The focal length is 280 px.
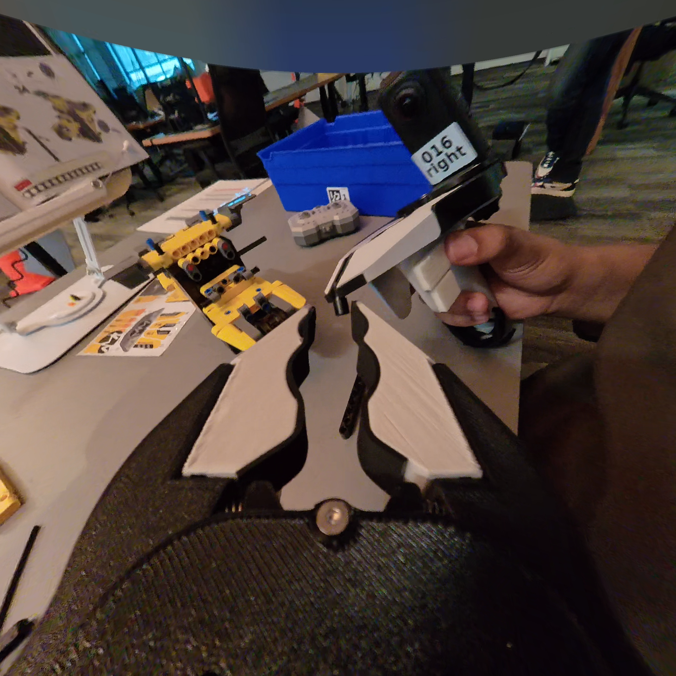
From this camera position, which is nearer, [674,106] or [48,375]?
[48,375]

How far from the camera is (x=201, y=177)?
2085mm

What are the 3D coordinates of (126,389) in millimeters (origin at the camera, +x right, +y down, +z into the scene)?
(-220, 54, 295)

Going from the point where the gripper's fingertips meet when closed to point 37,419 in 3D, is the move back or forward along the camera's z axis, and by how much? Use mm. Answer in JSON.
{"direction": "forward", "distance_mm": 138}

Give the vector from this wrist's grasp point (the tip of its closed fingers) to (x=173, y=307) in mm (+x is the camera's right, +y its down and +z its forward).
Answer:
(-226, -27, 237)

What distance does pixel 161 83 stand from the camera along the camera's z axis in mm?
1986

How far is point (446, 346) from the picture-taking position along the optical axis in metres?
0.256

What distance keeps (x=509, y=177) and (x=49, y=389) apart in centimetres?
69.9

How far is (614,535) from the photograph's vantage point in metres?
0.141

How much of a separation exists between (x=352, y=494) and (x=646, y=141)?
3.315 m

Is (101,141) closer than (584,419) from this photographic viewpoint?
No

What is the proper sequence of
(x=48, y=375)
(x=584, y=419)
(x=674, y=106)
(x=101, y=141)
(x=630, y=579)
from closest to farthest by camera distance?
(x=630, y=579)
(x=584, y=419)
(x=48, y=375)
(x=101, y=141)
(x=674, y=106)

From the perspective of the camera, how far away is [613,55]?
128.1cm

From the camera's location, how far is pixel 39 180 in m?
0.316

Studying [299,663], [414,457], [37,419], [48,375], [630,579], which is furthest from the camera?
[48,375]

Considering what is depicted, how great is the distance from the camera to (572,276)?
0.651 feet

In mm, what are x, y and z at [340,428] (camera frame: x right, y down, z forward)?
(2, 68, 215)

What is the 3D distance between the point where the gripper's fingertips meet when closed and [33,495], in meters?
0.298

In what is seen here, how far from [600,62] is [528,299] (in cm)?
195.5

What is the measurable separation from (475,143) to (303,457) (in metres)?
0.235

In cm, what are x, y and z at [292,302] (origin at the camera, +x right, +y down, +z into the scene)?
(-3.6, -2.8, 22.3)

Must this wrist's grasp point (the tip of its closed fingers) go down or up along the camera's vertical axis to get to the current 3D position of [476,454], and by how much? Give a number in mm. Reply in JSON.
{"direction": "down", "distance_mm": 42}

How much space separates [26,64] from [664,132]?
139.73 inches

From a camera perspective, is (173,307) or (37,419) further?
(173,307)

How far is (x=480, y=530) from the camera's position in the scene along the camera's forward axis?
0.175 feet

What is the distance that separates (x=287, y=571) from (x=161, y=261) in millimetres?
232

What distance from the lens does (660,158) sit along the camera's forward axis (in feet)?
6.125
